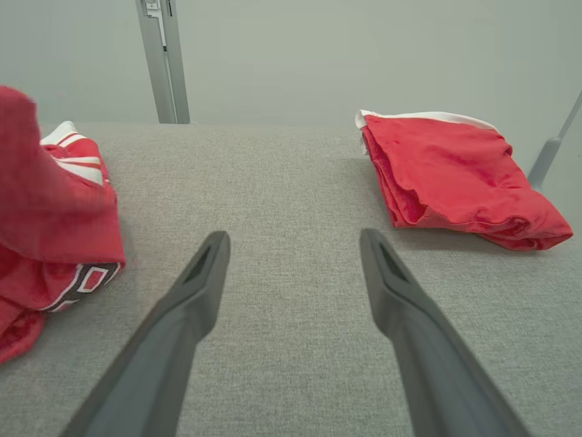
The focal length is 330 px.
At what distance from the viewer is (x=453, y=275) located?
0.249m

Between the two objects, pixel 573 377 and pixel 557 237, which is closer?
pixel 573 377

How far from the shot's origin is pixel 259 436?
164 mm

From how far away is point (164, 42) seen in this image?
0.680m

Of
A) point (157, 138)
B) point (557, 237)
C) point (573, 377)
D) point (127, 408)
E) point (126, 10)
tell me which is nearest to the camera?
point (127, 408)

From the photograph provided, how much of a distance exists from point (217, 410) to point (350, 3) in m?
0.739

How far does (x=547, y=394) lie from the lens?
7.46 inches

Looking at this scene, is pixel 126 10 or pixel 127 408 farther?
pixel 126 10

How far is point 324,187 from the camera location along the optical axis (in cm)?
32.8

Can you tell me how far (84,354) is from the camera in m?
0.183

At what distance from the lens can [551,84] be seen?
2.516 feet

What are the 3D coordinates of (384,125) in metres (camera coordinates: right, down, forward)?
(0.092, -0.091, 0.324)

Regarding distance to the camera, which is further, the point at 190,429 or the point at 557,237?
the point at 557,237

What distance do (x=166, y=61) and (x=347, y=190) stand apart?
0.591m

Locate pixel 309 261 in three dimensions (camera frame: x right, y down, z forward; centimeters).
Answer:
(1.4, 3.2, 24.8)

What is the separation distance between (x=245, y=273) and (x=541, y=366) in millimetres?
196

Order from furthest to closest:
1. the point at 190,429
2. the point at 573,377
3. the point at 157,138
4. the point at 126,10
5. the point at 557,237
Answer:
the point at 126,10 → the point at 157,138 → the point at 557,237 → the point at 573,377 → the point at 190,429

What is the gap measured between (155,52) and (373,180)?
1.966 ft

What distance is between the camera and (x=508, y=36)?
701mm

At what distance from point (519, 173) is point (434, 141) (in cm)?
9.5

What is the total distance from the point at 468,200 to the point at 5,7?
894 mm

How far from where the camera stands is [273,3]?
65.0 cm

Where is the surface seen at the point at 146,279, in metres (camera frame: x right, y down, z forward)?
(-0.099, 0.042, 0.223)
